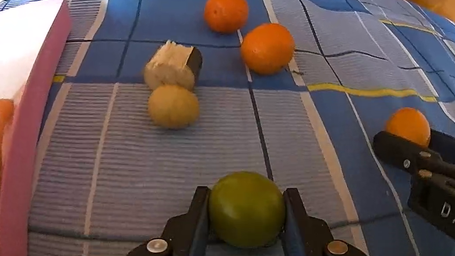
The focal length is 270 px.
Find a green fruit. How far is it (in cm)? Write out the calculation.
Position in the image: (246, 205)
Opposite edges: (209, 209), (285, 209)
Size in pixels = 285 − 209 = 76 px
Physical size ≈ 3.1 cm
Depth = focal length × physical size ÷ size in pixels = 270 × 3.1 ÷ 76 = 11.0 cm
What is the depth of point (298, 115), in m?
0.180
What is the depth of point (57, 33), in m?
0.157
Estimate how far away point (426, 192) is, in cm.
9.6
